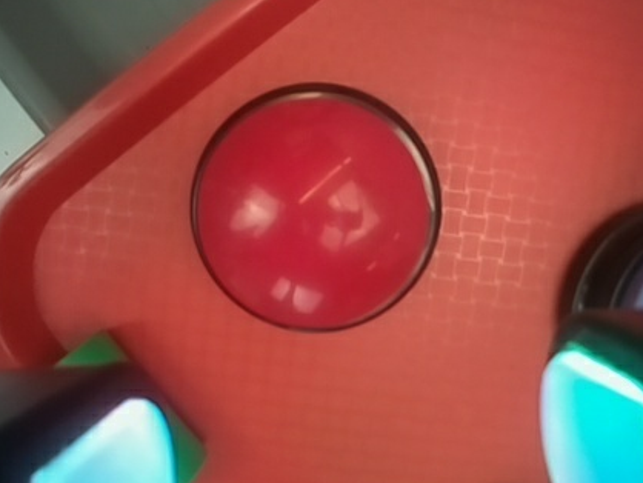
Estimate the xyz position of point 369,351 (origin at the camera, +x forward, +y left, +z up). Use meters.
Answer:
(0.190, -0.018, -0.041)

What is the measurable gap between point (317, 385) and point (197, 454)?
0.049m

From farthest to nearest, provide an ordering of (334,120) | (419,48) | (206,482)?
(206,482), (419,48), (334,120)

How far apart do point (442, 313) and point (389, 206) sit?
56 millimetres

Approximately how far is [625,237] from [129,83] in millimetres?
177

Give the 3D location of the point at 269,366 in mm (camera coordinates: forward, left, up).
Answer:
(193, 19, -47)

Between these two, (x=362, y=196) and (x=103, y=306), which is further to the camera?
(x=103, y=306)

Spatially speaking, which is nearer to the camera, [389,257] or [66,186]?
[389,257]

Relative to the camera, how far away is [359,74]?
0.177 m

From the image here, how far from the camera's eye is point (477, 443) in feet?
0.635

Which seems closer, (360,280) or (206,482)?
(360,280)

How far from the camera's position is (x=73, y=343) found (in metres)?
0.195

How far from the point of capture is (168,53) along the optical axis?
0.165 meters

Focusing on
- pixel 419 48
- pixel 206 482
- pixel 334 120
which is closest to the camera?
pixel 334 120

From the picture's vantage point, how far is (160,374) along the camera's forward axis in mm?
195

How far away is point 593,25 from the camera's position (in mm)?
171

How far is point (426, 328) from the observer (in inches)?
7.41

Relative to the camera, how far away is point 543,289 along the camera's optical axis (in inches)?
7.26

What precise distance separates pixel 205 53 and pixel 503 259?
0.418 ft

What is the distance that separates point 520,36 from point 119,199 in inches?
6.17

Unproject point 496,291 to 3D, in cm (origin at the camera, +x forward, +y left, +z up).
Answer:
(18.5, -6.5, -1.9)

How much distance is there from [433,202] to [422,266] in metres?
0.022

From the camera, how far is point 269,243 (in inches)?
6.08
